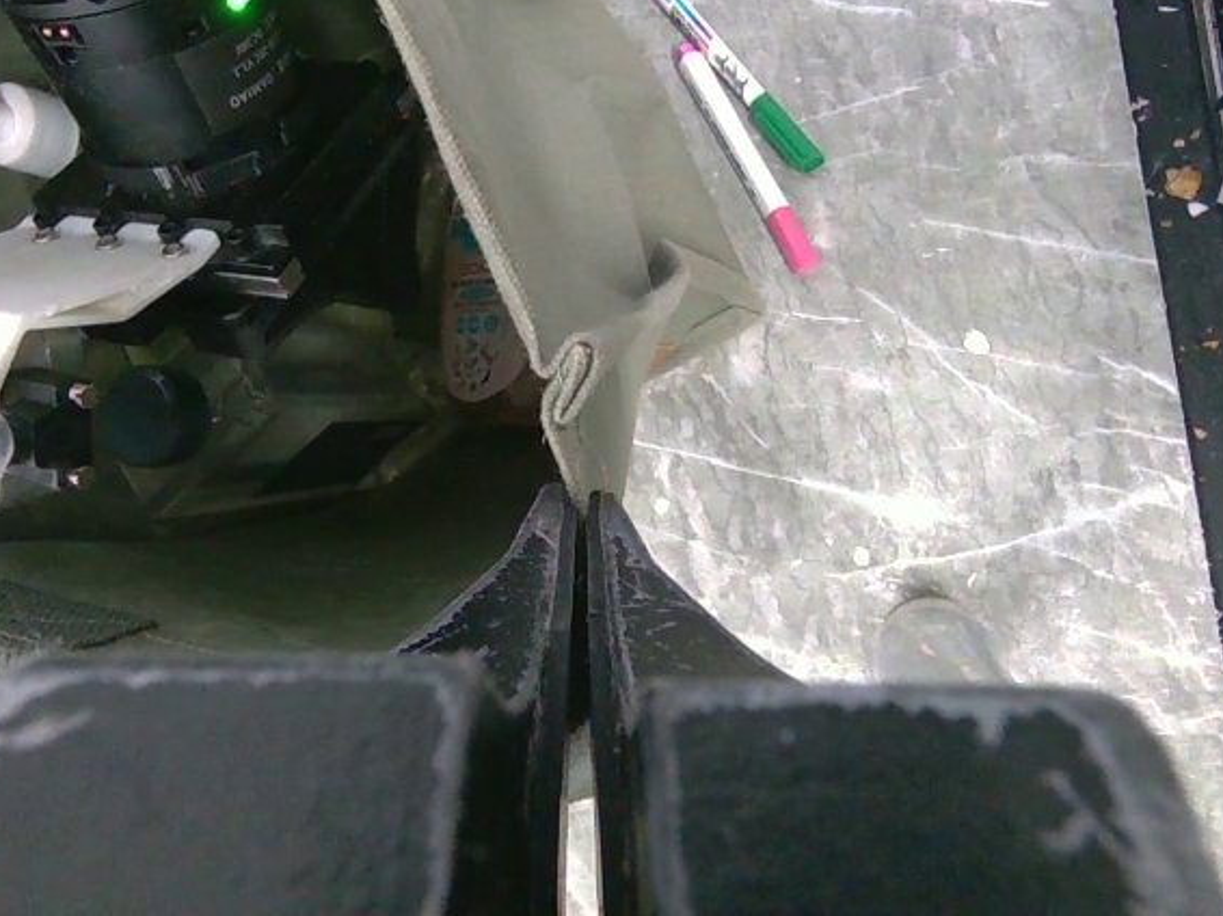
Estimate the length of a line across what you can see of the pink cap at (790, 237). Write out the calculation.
True size ≈ 3.1 cm
Opposite edges: (775, 210), (810, 270)
Size in pixels = √((810 - 775)² + (270 - 210)²) = 69 px
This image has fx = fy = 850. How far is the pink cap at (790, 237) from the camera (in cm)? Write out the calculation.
Distance = focal length × true size / size in pixels = 850 × 3.1 / 69 = 38.2 cm
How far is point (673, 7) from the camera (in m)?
0.403
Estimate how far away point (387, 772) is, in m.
0.031
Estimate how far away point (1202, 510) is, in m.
0.353
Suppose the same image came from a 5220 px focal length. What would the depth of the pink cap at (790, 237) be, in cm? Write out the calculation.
Distance = focal length × true size / size in pixels = 5220 × 3.1 / 69 = 234.5 cm
